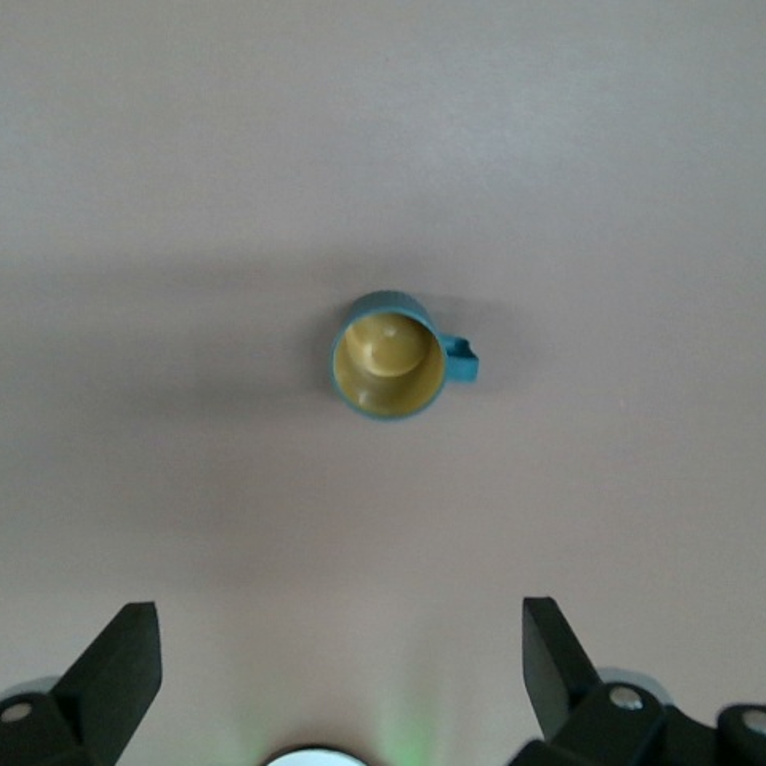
end effector tip to the cup distance - 36.5cm
